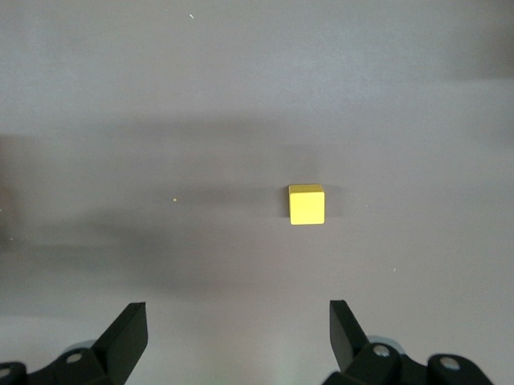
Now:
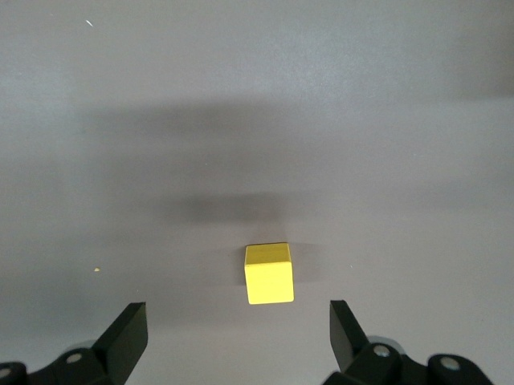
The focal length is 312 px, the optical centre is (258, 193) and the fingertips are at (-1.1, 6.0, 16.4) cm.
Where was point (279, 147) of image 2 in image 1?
[316, 111]
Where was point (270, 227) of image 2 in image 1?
[307, 171]
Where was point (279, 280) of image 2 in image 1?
[314, 205]
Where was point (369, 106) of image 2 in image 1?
[385, 82]
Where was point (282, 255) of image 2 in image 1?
[317, 188]
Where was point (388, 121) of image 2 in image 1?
[399, 94]
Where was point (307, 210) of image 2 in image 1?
[337, 159]
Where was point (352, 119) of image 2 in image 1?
[373, 92]
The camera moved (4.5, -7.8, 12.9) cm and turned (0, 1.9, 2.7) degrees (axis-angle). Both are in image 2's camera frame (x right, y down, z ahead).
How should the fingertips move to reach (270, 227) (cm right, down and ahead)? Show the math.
Match in image 1: (307, 171)
Lens distortion: small
Without the rotation = (307, 171) rotated by (0, -1.9, -2.7) degrees = (295, 169)
Disparity in y = 169 − 227 = -58 px
Pixels from centre = 169 − 193 = -24 px
Depth = (focal length × move down − pixels from centre × move ahead) ÷ disparity = (312 × (-7.8) − (-24) × 12.9) ÷ (-58) = (-2433.6 − (-309.6)) ÷ (-58) = -2124 ÷ (-58) = 36.6 cm
Right of the camera = (x − centre x) × depth ÷ focal length = (270 − 258) × 36.6 ÷ 312 = 1.4 cm
Down from the camera = (y − centre y) × depth ÷ focal length = (227 − 193) × 36.6 ÷ 312 = 4.0 cm
Offset = (right, down, depth) − fingertips = (1.4, 4.0, 36.6) − (-1.1, 6.0, 16.4) = (2.5, -2.0, 20.2) cm
Would closing now pinch that exact spot? no
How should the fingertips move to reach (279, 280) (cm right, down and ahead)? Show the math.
Match in image 1: (314, 205)
Lens distortion: small
Without the rotation = (314, 205) rotated by (0, -1.9, -2.7) degrees = (304, 203)
Disparity in y = 203 − 280 = -77 px
Pixels from centre = 203 − 193 = 10 px
Depth = (focal length × move down − pixels from centre × move ahead) ÷ disparity = (312 × (-7.8) − 10 × 12.9) ÷ (-77) = (-2433.6 − 129) ÷ (-77) = -2562.6 ÷ (-77) = 33.3 cm
Right of the camera = (x − centre x) × depth ÷ focal length = (279 − 258) × 33.3 ÷ 312 = 2.2 cm
Down from the camera = (y − centre y) × depth ÷ focal length = (280 − 193) × 33.3 ÷ 312 = 9.3 cm
Offset = (right, down, depth) − fingertips = (2.2, 9.3, 33.3) − (-1.1, 6.0, 16.4) = (3.3, 3.3, 16.9) cm
Would closing now pinch that exact spot? no
